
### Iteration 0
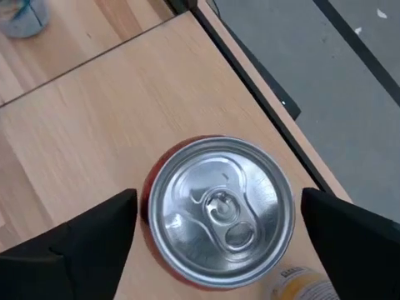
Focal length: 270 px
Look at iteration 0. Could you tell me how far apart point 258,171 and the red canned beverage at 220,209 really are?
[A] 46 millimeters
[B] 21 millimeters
[B] 21 millimeters

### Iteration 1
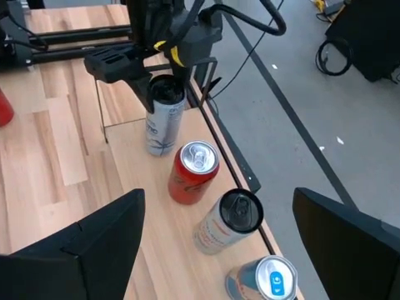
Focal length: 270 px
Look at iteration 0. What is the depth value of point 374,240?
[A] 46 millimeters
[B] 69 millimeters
[B] 69 millimeters
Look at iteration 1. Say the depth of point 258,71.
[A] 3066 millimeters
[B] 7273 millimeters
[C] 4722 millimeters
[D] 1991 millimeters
[D] 1991 millimeters
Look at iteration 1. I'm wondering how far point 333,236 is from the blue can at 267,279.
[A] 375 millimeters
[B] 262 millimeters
[B] 262 millimeters
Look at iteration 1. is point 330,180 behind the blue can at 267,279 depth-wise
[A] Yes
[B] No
[A] Yes
